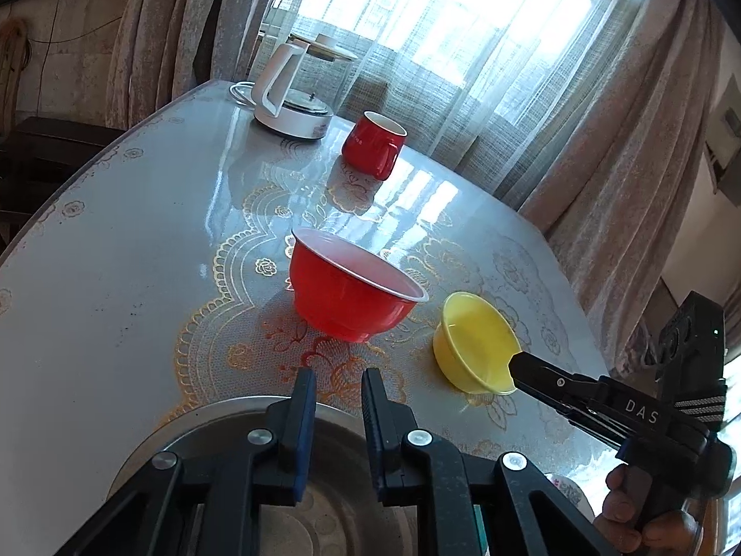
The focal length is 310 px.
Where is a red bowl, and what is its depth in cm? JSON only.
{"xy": [352, 297], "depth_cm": 20.7}
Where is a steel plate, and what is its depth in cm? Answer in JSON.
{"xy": [329, 504], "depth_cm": 17.1}
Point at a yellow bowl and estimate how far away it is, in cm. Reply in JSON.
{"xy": [477, 343], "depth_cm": 33.4}
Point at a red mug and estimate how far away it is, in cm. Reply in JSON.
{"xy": [375, 144], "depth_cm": 44.5}
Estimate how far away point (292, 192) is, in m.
0.375
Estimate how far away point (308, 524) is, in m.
0.163
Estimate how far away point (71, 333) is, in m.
0.167
